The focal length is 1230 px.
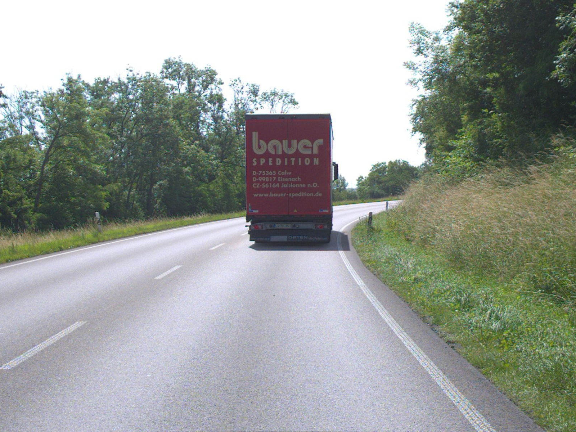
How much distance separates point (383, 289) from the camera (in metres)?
19.8

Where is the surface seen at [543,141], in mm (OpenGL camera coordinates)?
(7025, 2029, -33931)

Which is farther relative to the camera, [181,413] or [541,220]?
[541,220]

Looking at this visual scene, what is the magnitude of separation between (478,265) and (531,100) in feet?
35.7

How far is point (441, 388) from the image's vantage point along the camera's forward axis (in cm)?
974

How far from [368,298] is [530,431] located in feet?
33.7

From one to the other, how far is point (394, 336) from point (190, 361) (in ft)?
9.29

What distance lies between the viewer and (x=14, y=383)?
9976 mm

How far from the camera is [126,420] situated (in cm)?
838

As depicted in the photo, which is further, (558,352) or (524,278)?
(524,278)

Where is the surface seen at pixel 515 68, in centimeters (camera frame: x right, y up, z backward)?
(597, 386, -3244)

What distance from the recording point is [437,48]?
45158 mm

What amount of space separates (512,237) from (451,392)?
13.1 meters

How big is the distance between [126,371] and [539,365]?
3.55 meters

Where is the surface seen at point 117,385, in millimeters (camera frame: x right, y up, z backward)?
(-1379, -1358, -9968)

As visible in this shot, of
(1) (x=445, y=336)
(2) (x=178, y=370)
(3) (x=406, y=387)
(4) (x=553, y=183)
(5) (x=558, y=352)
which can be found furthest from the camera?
(4) (x=553, y=183)

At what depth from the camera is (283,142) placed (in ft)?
118

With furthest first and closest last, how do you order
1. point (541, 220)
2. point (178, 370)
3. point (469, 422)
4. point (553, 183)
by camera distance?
point (553, 183) → point (541, 220) → point (178, 370) → point (469, 422)

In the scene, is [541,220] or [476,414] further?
[541,220]

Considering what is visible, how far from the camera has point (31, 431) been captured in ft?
26.4

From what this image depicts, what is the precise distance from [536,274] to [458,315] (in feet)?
11.4

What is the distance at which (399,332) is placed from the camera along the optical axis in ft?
46.2

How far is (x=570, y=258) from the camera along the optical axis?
691 inches
